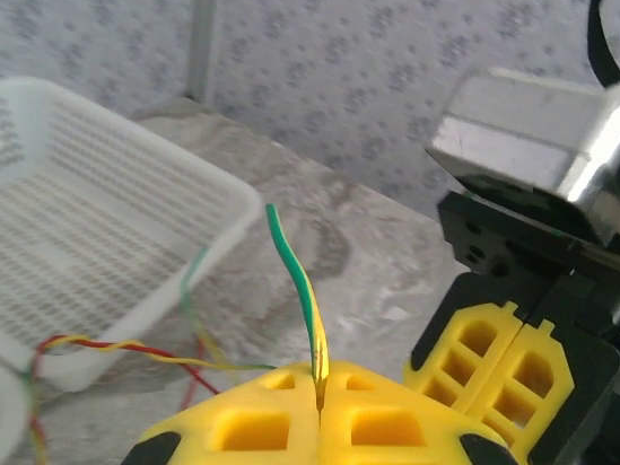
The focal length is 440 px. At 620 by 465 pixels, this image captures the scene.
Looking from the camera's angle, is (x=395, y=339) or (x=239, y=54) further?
(x=239, y=54)

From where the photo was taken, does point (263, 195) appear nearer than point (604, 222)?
No

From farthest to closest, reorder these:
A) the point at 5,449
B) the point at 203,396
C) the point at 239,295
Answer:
the point at 239,295 → the point at 203,396 → the point at 5,449

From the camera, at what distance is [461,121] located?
0.105 m

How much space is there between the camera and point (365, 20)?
26.04 inches

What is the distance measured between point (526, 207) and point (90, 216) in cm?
50.6

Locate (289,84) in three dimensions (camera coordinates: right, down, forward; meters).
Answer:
(-0.036, -0.260, 0.770)

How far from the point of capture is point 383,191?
2.600 feet

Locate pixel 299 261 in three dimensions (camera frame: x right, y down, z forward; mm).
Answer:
(-13, 36, 554)

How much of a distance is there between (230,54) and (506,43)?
18.16 inches

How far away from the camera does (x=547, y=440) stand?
0.121 m

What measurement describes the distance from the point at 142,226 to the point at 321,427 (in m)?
0.497

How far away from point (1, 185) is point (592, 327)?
1.937ft

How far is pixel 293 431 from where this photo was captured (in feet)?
0.213

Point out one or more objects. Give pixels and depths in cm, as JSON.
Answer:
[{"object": "white basket", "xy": [81, 233], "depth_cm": 49.0}]

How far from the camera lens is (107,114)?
0.501 m

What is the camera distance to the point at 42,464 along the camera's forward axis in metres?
0.326

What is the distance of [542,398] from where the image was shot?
0.124 m
